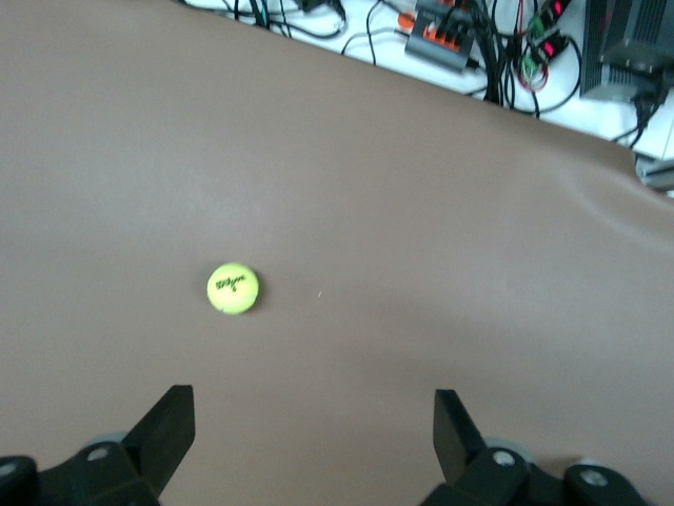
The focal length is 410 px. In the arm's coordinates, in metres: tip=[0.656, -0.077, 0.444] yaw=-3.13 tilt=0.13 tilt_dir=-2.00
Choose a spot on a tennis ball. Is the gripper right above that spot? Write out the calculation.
Tennis ball: pixel (233, 287)
Going straight down, the gripper lands at: (317, 308)
Offset right in the picture ≈ -0.112 m
Offset up in the picture ≈ 0.037 m
Picture right, in the arm's axes = (cos(yaw), sin(yaw)) = (cos(-3.13), sin(-3.13)) = (-1.000, -0.012)
Picture up, in the arm's axes = (-sin(yaw), cos(yaw)) = (0.012, -1.000)
Move = offset right · picture right + offset up · picture up = -0.112 · (-1.000, -0.012) + 0.037 · (0.012, -1.000) = (0.112, -0.036) m
Goal = tip + move = (0.656, -0.077) + (0.112, -0.036) = (0.768, -0.113) m
Distance to move = √(0.112² + (-0.036)²) = 0.118 m
Lined up (within 0.02 m)? 0.118 ≥ 0.02, so no
